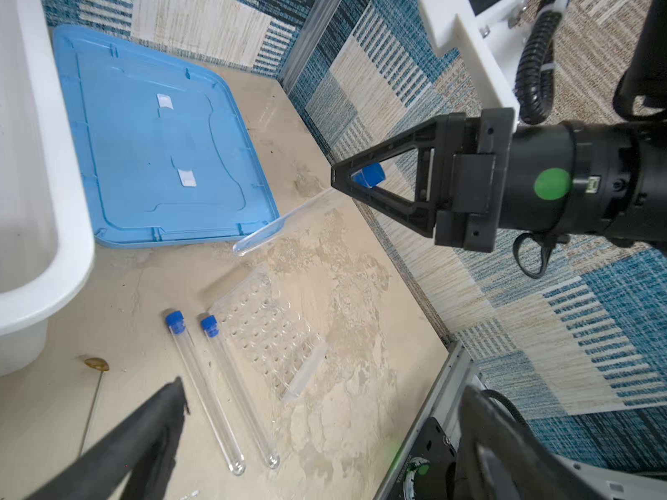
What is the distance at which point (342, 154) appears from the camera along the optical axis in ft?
2.284

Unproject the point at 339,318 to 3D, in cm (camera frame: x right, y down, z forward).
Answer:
(0.8, 9.9, 44.4)

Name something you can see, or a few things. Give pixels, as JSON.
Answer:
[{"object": "clear tube rack", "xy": [271, 333]}]

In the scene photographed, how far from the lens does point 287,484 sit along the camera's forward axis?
0.970 ft

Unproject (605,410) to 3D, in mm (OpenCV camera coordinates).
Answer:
(457, 252, 503)

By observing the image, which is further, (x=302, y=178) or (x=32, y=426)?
(x=302, y=178)

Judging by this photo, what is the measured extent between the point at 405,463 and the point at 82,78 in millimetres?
642

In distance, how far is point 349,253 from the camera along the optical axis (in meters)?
0.533

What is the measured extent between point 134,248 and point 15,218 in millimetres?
97

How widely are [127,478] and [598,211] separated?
8.29 inches

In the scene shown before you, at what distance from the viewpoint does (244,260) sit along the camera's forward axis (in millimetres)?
383

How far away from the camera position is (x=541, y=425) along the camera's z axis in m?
0.573

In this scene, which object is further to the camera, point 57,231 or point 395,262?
point 395,262

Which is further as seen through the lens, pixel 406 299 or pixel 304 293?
pixel 406 299

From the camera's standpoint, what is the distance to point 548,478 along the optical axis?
2.61 inches

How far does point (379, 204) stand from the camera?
0.193 meters

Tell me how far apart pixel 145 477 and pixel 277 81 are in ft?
2.640

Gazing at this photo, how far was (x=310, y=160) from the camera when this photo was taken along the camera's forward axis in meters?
0.600
